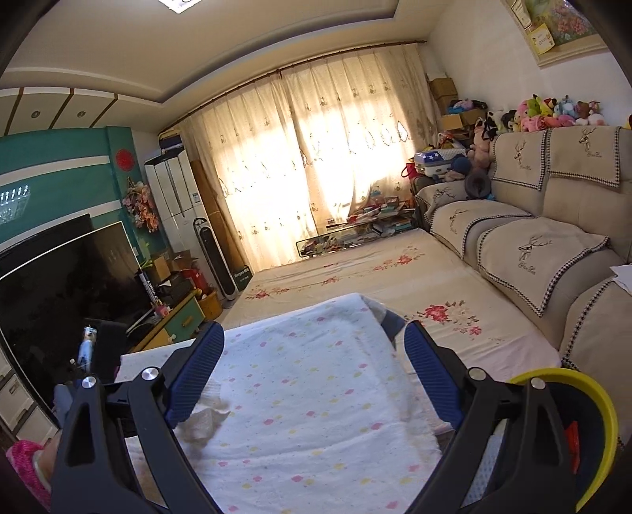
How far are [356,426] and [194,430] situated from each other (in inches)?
8.11

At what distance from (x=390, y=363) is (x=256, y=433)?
18.3 cm

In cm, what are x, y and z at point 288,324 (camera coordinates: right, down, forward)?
(-4.2, 10.4, 37.7)

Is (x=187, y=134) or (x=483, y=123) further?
(x=187, y=134)

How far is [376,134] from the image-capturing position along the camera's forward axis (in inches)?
92.05

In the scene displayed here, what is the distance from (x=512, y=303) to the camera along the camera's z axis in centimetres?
84.8

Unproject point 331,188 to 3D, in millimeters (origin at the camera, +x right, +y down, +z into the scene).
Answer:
(193, -783, 2619)

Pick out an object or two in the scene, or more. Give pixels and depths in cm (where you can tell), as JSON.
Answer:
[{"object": "curtains", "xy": [316, 157], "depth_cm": 251.1}, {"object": "black TV", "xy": [59, 284]}]

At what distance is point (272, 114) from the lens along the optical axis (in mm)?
2341

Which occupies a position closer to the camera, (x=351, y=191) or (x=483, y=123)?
(x=483, y=123)

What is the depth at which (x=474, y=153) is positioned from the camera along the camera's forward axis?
166.2cm

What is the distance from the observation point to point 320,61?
2.049 m

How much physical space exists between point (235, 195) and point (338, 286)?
1.750 meters

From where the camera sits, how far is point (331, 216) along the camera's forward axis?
2.741 metres

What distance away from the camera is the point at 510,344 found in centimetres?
66.2

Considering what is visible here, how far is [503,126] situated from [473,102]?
0.475 metres

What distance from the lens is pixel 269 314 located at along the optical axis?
1.631m
